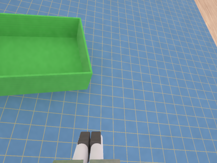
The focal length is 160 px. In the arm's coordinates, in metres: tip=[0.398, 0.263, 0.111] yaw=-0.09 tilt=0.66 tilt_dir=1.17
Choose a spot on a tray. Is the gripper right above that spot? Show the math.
Tray: at (20, 54)
Spot straight below the gripper: (83, 149)
Offset right in the picture ≈ -0.104 m
Offset up in the picture ≈ 0.134 m
Picture right, in the arm's axes = (cos(yaw), sin(yaw)) = (cos(-0.09), sin(-0.09)) = (0.996, -0.090)
Picture up, in the arm's axes = (-sin(yaw), cos(yaw)) = (0.090, 0.996)
Move = offset right × picture right + offset up × picture up = -0.104 × (0.996, -0.090) + 0.134 × (0.090, 0.996) = (-0.092, 0.143) m
Goal = tip + move = (0.398, 0.263) + (-0.092, 0.143) = (0.306, 0.406) m
Length of the move = √((-0.092)² + 0.143²) = 0.170 m
Lined up (within 0.02 m)? 0.170 ≥ 0.02, so no
